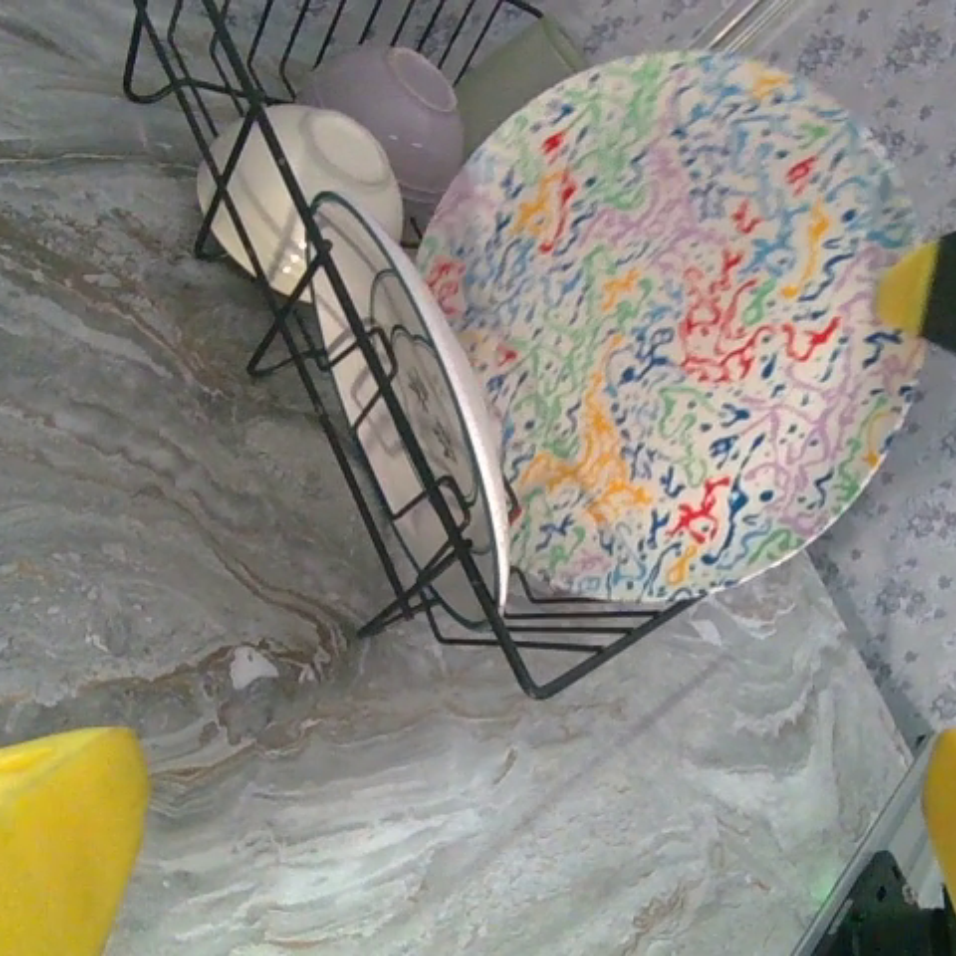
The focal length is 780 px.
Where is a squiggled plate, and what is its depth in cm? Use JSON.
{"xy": [654, 259], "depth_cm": 35.2}
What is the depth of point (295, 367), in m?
0.44
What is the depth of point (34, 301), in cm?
35.3
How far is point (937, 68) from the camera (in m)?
0.71
